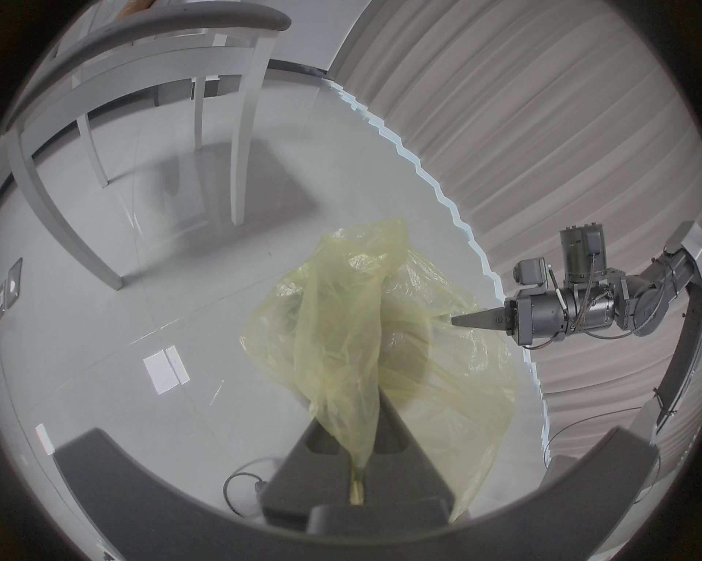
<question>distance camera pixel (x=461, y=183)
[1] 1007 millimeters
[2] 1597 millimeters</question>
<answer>1</answer>
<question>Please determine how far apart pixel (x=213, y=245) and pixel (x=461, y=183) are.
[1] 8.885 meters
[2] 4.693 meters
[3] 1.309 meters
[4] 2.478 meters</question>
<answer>3</answer>
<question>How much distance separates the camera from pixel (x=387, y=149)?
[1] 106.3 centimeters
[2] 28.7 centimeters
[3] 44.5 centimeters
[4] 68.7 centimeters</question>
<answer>1</answer>
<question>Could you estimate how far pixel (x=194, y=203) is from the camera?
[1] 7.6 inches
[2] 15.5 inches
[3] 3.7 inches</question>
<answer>2</answer>
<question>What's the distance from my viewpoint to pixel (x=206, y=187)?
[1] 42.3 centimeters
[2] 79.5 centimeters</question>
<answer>1</answer>
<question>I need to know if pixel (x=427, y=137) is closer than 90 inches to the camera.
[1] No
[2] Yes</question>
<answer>2</answer>
